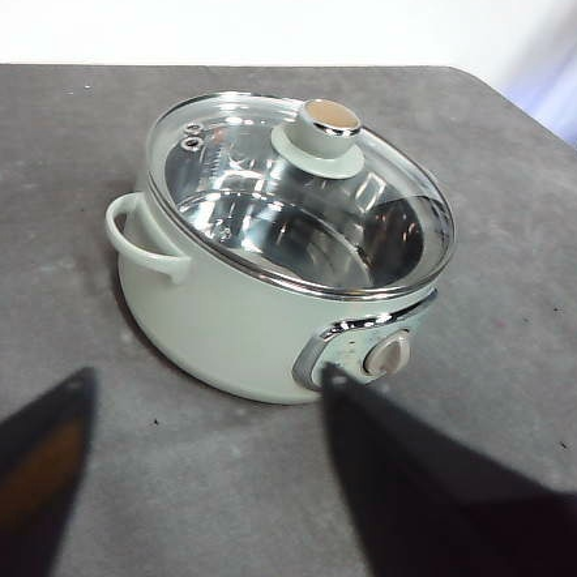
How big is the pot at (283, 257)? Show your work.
Physical size ≈ 21.1 cm
Edge pixels: (137, 187), (425, 308)
Size in the image = √((425 - 137)² + (308 - 187)²) = 312 px
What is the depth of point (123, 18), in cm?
76.7
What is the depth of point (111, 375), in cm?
44.3
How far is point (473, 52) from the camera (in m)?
1.104
